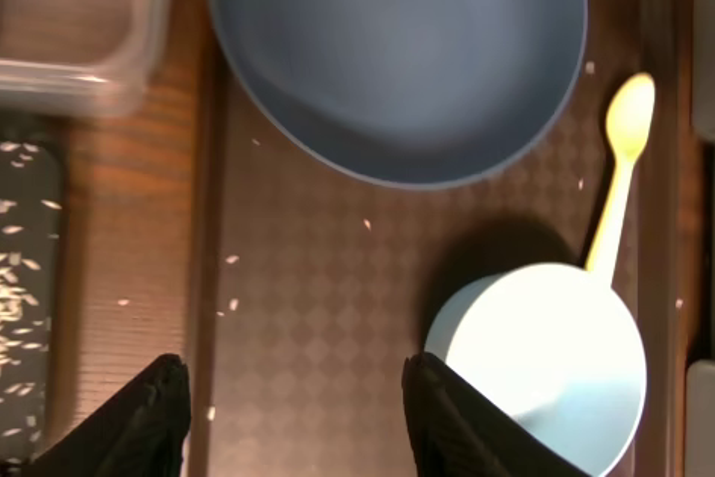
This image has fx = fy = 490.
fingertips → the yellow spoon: 0.323 meters
